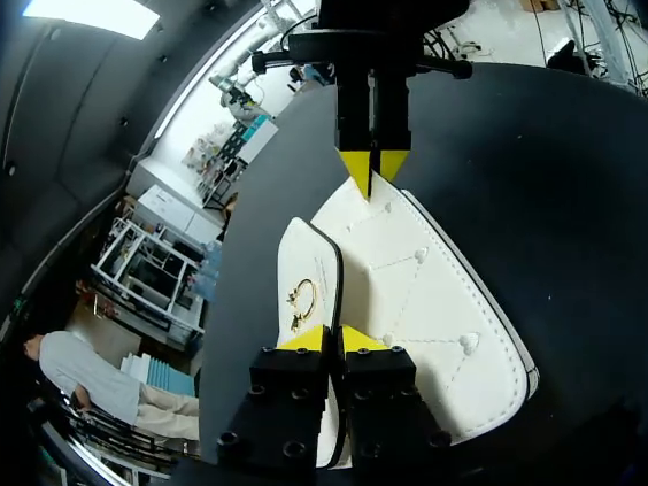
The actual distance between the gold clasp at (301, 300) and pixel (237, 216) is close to 29 inches.
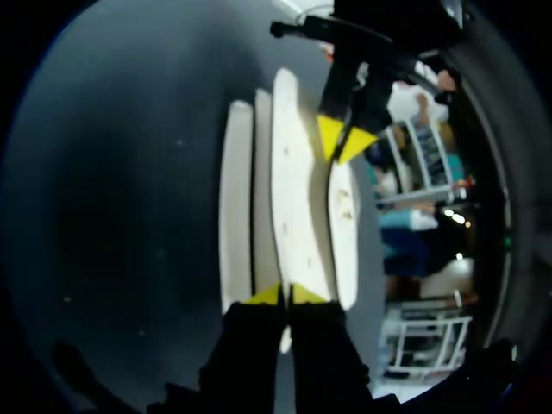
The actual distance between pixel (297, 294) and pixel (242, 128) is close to 5 inches.
